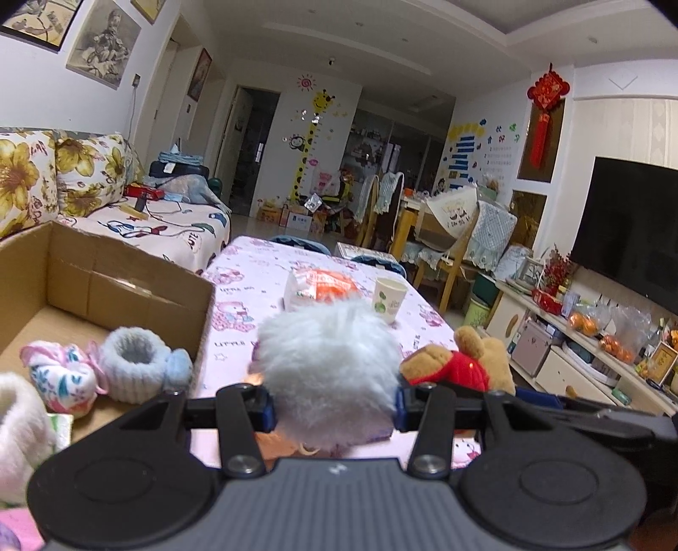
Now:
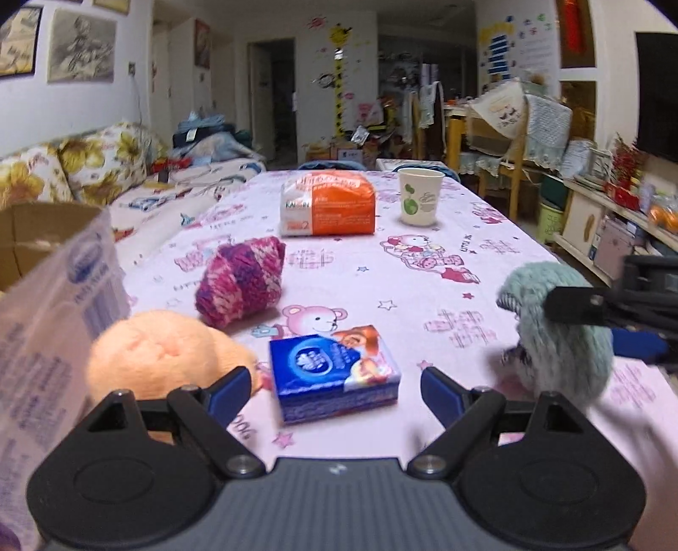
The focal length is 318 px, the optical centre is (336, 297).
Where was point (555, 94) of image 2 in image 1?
[506, 201]
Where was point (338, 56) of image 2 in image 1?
[314, 121]
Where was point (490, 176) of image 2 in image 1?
[429, 268]
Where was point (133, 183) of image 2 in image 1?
[110, 201]
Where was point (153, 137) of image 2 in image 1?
[134, 158]
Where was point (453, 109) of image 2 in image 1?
[409, 202]
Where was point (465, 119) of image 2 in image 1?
[418, 213]
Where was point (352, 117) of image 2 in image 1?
[310, 183]
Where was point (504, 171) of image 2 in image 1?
[442, 266]
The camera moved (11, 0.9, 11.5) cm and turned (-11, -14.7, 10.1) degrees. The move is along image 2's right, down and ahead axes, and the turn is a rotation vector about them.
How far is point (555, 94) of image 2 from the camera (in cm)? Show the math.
In image 1: (506, 201)
Lens distortion: too large to triangulate
Depth by eye ~ 128.3 cm
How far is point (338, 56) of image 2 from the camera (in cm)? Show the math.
In image 1: (314, 121)
Lens distortion: too large to triangulate
Depth by eye ~ 285.9 cm
